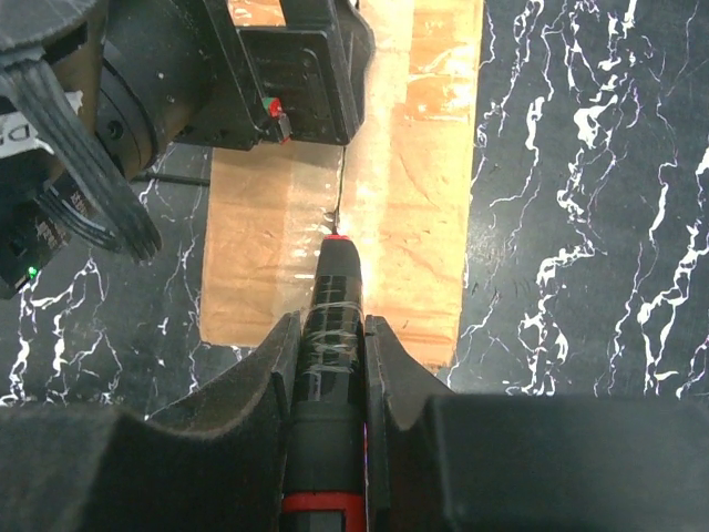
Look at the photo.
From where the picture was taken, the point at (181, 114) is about 17.7 cm away.
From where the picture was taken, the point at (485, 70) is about 46.6 cm away.
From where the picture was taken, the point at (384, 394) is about 8.6 cm away.
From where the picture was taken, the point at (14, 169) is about 10.2 cm away.
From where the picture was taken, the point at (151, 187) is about 45.7 cm away.
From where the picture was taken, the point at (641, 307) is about 46.5 cm away.
